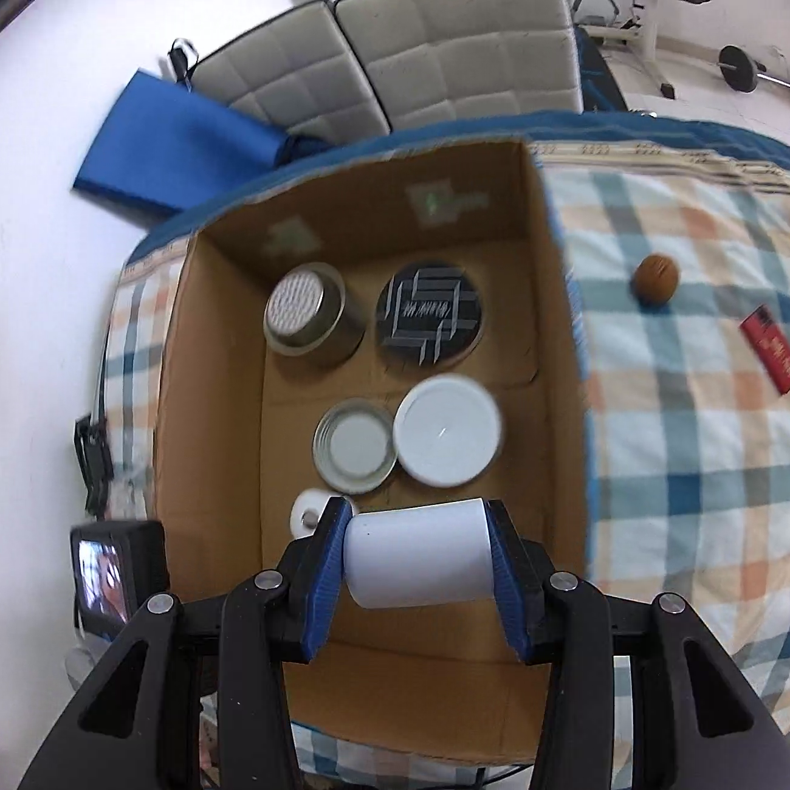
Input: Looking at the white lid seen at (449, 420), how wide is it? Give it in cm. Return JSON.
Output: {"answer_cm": 6.7}
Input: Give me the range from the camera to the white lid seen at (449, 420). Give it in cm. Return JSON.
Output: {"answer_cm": 23.1}
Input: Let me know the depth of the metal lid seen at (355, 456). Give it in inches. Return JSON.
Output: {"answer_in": 10.4}
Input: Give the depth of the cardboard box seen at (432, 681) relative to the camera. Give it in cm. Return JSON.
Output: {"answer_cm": 20.9}
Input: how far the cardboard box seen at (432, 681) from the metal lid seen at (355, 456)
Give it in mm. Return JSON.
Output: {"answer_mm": 172}
